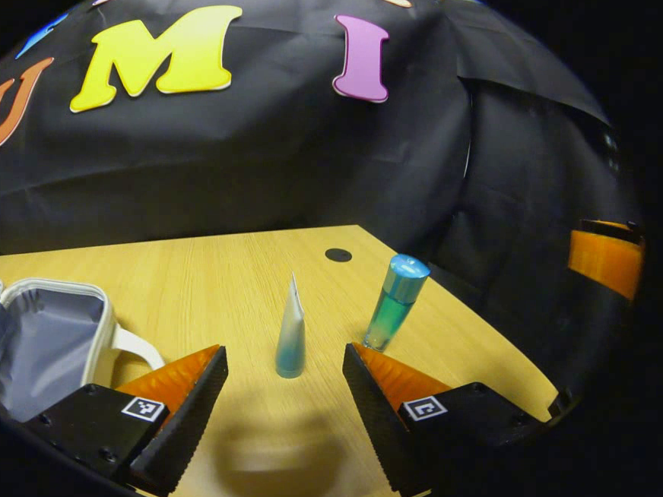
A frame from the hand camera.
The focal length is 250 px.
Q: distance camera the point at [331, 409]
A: Maybe 18 cm.
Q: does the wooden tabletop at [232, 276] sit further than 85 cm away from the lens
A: no
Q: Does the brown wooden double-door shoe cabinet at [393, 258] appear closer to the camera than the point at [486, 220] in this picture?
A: No brown wooden double-door shoe cabinet in view, so I can't say.
